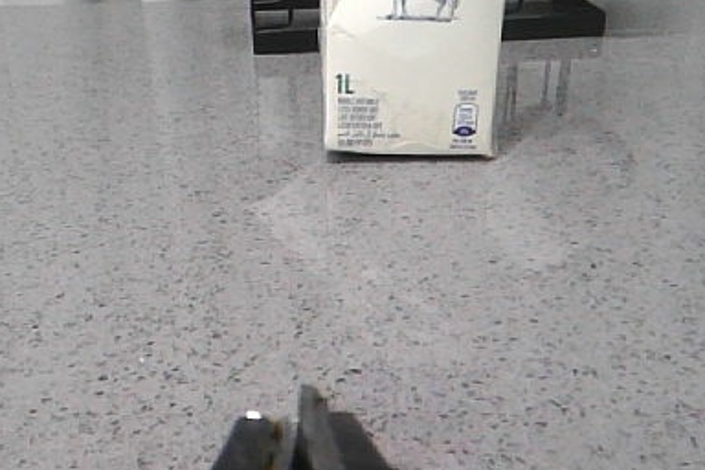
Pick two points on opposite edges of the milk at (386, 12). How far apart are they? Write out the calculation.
Real span ≈ 7.2 cm
Edge pixels: (322, 12), (503, 12)
Apparent span = 503 - 322 = 181 px
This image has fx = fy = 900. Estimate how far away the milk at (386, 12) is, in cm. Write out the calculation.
Distance = focal length × real span / apparent span = 900 × 7.2 / 181 = 35.8 cm
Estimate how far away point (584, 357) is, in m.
0.258
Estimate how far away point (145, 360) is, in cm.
26.5
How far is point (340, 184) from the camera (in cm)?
37.9
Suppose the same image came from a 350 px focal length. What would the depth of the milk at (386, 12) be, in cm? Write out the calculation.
Distance = focal length × real span / apparent span = 350 × 7.2 / 181 = 13.9 cm
